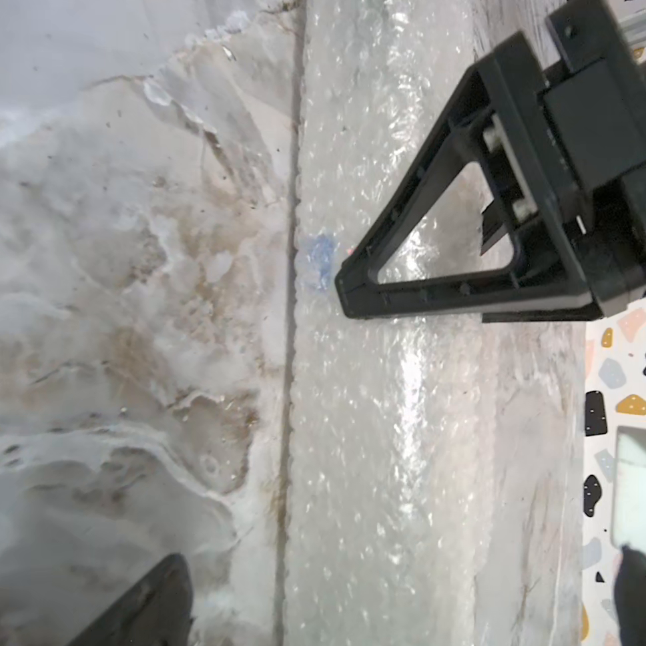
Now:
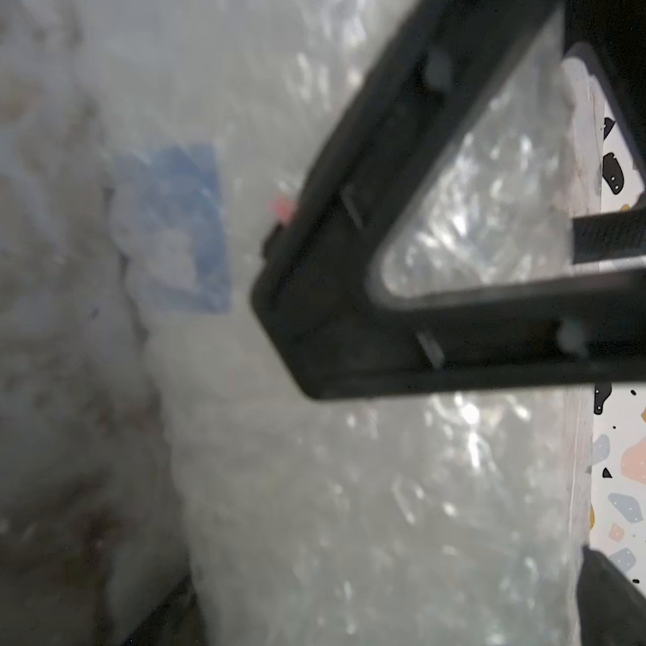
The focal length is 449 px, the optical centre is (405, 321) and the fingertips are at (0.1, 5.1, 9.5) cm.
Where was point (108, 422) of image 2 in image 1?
[262, 369]
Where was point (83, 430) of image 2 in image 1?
[253, 368]
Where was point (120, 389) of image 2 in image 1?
[268, 356]
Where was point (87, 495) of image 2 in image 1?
[250, 399]
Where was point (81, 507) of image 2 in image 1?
[247, 404]
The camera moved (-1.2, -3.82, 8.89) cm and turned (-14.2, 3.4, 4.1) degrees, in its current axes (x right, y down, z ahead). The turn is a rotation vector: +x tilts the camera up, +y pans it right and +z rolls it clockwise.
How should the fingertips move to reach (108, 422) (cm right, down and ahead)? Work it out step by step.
Match in image 1: (262, 369)
Lens distortion: small
Corrected for the turn = (262, 369) rotated by (14.2, -3.4, -4.1) degrees = (232, 268)
Shift in y = 268 - 422 = -154 px
Pixels from centre = 268 - 321 = -53 px
Depth = (focal length × move down - pixels from centre × move ahead) / shift = (449 × (-3.82) - (-53) × 8.89) / (-154) = (-1715.18 - (-471.17)) / (-154) = -1244.01 / (-154) = 8.1 cm
Right of the camera = (x - centre x) × depth / focal length = (108 - 405) × 8.1 / 449 = -5.4 cm
Down from the camera = (y - centre y) × depth / focal length = (422 - 321) × 8.1 / 449 = 1.8 cm
Offset = (right, down, depth) - fingertips = (-5.4, 1.8, 8.1) - (0.1, 5.1, 9.5) = (-5.5, -3.3, -1.4) cm
Between the fingers? no
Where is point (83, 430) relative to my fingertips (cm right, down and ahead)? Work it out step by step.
Match in image 1: (253, 368)
Lens distortion: small
Corrected for the turn = (253, 368) rotated by (14.2, -3.4, -4.1) degrees = (222, 268)
Shift in y = 268 - 430 = -162 px
Pixels from centre = 268 - 321 = -53 px
Depth = (focal length × move down - pixels from centre × move ahead) / shift = (449 × (-3.82) - (-53) × 8.89) / (-162) = (-1715.18 - (-471.17)) / (-162) = -1244.01 / (-162) = 7.7 cm
Right of the camera = (x - centre x) × depth / focal length = (83 - 405) × 7.7 / 449 = -5.5 cm
Down from the camera = (y - centre y) × depth / focal length = (430 - 321) × 7.7 / 449 = 1.9 cm
Offset = (right, down, depth) - fingertips = (-5.5, 1.9, 7.7) - (0.1, 5.1, 9.5) = (-5.6, -3.2, -1.8) cm
Between the fingers? no
